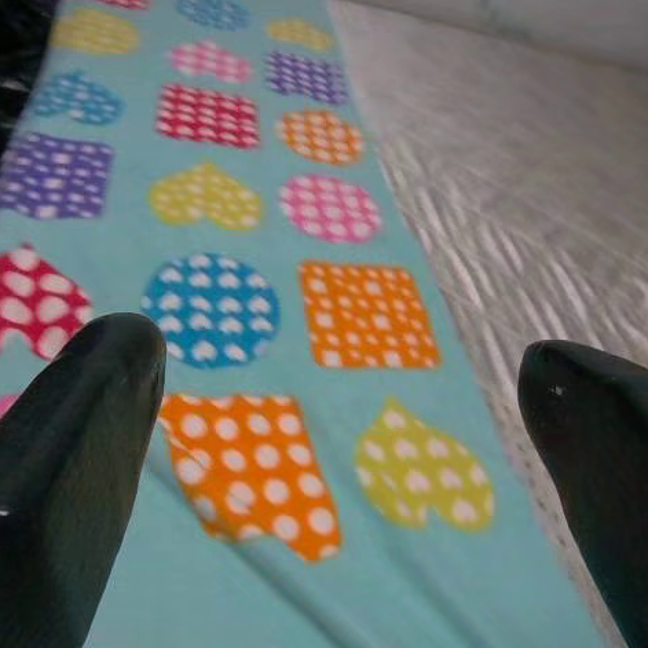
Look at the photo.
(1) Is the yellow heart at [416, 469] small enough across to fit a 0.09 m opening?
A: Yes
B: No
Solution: B
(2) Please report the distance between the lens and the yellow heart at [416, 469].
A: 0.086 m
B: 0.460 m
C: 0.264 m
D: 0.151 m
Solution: B
